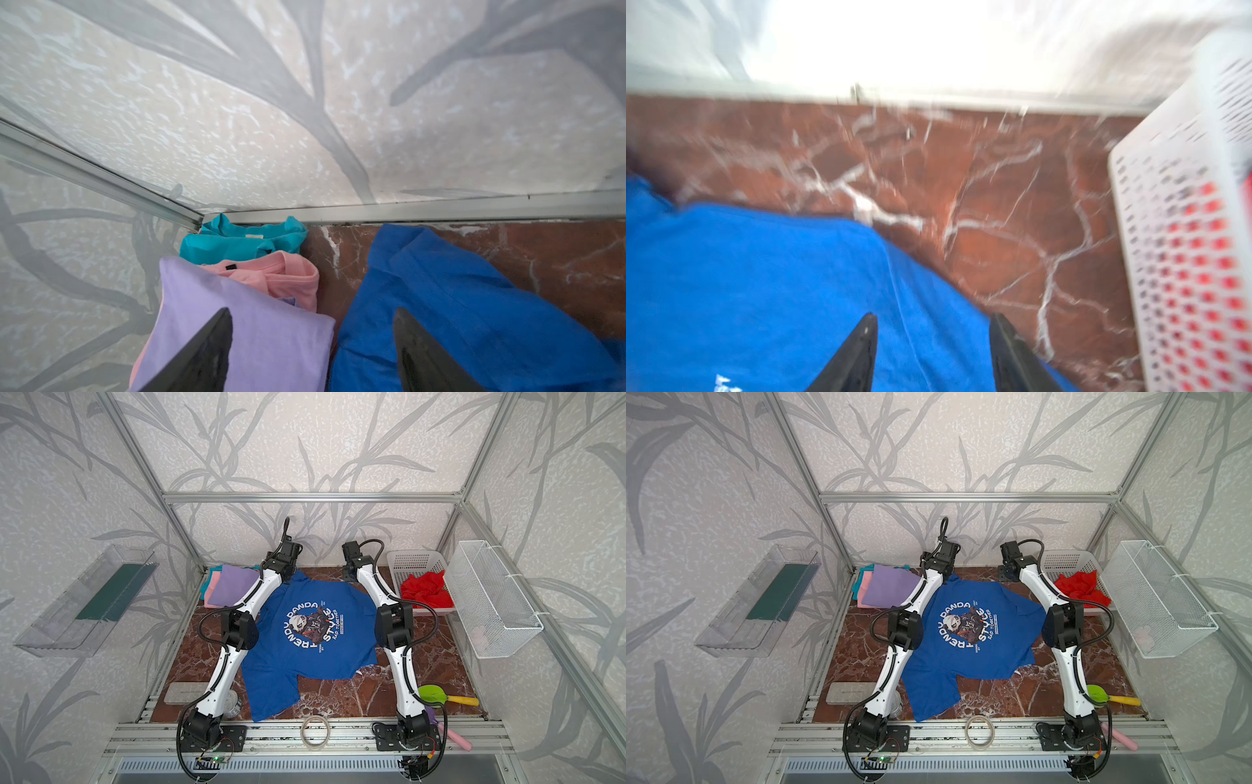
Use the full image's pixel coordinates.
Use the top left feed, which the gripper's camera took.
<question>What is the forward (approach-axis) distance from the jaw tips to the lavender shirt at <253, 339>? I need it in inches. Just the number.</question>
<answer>2.4</answer>
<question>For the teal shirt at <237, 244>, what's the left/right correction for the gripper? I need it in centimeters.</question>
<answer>10.6 to the left</answer>
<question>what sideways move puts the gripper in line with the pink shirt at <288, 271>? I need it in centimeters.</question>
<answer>2.5 to the left</answer>
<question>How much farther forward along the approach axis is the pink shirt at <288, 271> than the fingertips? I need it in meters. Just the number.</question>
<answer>0.128</answer>
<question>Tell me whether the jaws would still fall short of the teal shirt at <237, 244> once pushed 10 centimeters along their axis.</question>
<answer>Yes.</answer>
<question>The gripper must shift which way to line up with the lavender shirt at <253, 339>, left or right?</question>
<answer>left</answer>
